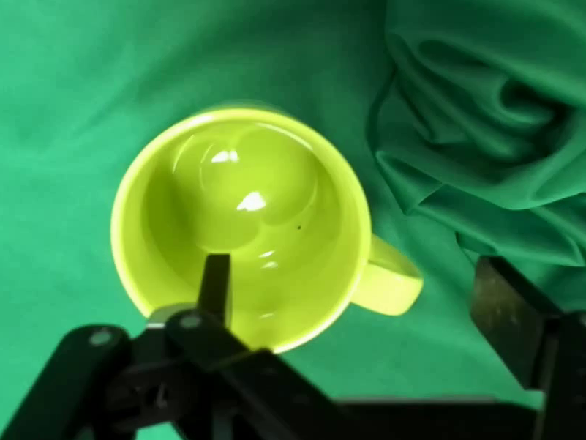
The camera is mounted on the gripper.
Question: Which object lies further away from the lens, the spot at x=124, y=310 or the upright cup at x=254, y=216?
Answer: spot at x=124, y=310

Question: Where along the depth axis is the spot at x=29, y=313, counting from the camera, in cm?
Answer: 27.6

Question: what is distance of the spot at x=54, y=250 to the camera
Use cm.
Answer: 26.8

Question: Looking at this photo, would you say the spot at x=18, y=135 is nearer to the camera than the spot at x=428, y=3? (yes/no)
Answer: no

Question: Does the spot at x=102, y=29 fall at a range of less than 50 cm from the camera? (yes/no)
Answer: yes

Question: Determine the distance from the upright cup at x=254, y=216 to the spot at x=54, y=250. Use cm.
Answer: 11.5

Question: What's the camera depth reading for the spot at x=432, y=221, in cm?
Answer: 27.8

